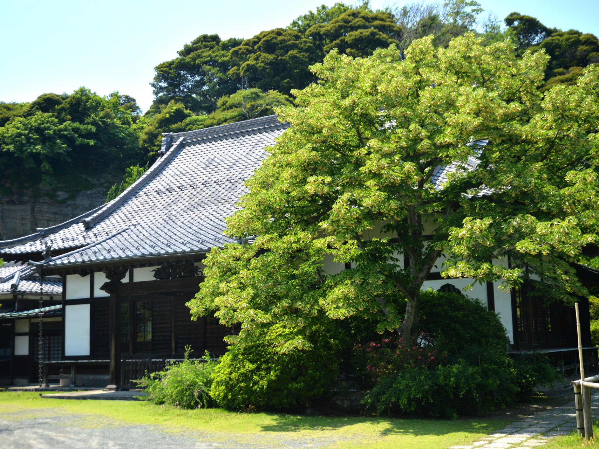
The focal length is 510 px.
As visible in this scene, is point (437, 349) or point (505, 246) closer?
point (505, 246)

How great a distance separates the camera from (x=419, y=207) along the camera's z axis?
9.13 metres

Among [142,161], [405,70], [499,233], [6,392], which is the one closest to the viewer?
[499,233]

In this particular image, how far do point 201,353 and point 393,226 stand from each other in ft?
24.1

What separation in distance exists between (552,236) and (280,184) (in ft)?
15.0

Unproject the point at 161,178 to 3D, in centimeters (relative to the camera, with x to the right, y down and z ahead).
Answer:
(-546, -183, 2012)

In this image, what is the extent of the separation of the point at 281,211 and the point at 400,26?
3731 centimetres

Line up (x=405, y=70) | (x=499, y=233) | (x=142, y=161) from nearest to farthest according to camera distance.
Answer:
(x=499, y=233) → (x=405, y=70) → (x=142, y=161)

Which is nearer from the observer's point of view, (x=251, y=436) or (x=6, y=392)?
(x=251, y=436)

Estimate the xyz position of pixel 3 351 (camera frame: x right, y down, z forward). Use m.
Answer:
(-11.69, 5.01, 20.09)

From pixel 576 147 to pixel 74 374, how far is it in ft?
46.7

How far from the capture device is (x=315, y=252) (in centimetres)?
921

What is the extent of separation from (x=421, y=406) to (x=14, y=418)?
7.94 metres

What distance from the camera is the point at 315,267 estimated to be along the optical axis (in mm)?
9158

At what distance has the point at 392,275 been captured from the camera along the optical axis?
9031mm

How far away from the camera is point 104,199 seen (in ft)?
132

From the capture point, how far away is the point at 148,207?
17.9 metres

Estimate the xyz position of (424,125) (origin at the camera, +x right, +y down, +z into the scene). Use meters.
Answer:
(2.18, -1.73, 8.90)

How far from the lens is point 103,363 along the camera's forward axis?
14.5 m

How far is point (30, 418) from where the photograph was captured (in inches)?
397

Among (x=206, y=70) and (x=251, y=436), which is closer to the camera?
(x=251, y=436)

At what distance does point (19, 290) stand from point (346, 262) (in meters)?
15.0

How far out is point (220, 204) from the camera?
16.5m
